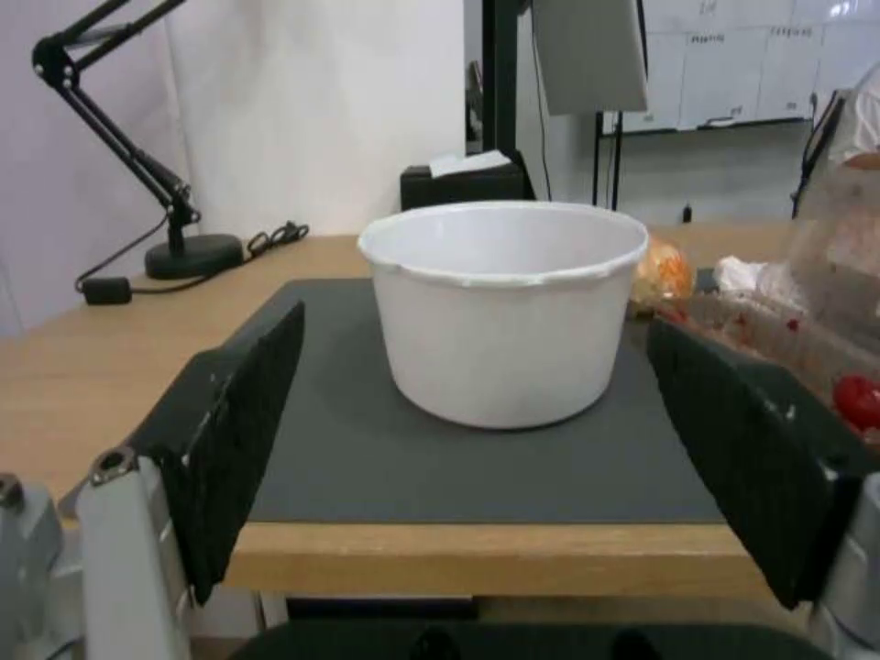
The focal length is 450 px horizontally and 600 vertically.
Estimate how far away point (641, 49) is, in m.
1.590
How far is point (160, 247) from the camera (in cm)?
69.6
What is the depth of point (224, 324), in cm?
50.3
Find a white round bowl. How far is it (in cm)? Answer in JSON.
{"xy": [502, 296], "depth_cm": 26.6}
